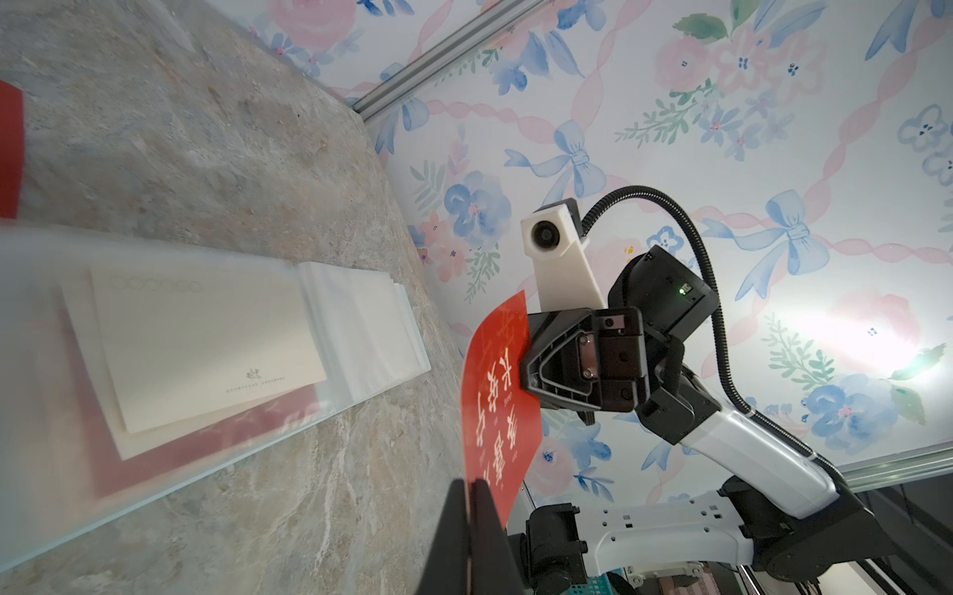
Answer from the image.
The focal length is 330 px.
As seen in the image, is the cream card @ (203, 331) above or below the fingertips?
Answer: Above
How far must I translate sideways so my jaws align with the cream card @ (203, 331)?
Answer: 177 mm left
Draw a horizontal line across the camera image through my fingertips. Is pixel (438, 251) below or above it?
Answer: Above
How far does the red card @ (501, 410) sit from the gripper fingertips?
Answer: Roughly 60 mm
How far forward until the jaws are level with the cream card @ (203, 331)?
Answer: Roughly 128 mm
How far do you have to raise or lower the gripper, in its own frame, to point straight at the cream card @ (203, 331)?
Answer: 28 mm down
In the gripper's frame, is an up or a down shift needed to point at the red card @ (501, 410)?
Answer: Down
